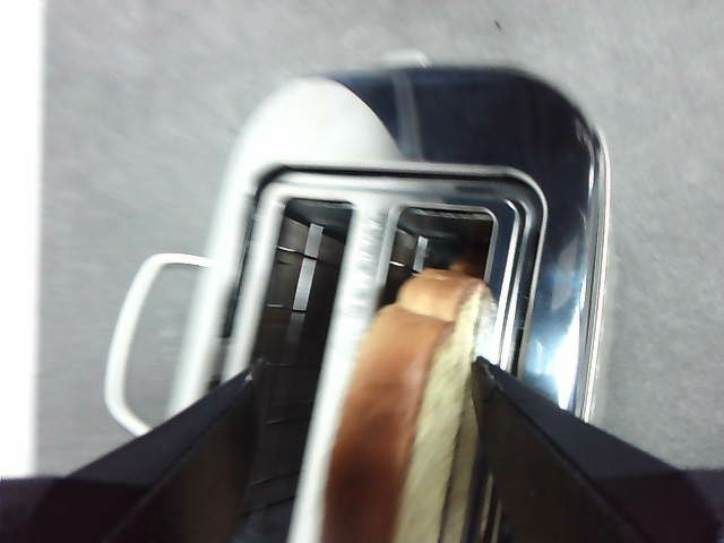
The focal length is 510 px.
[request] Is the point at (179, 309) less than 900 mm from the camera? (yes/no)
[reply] Yes.
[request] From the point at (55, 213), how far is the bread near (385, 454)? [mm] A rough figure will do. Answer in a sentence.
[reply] The actual distance between the point at (55, 213) and the bread near (385, 454) is close to 583 mm.
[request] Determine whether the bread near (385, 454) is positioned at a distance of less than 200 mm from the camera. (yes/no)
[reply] Yes.
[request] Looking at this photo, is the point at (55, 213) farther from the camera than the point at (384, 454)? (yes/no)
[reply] Yes.
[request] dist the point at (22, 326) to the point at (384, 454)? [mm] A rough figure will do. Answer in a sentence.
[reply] The 3D distance between the point at (22, 326) and the point at (384, 454) comes to 573 mm.
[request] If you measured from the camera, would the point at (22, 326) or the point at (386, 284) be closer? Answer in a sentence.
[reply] The point at (22, 326) and the point at (386, 284) differ in depth, and the closer of them is the point at (386, 284).
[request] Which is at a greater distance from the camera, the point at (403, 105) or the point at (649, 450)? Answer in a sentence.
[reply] Out of the point at (403, 105) and the point at (649, 450), the one further from the camera is the point at (649, 450).
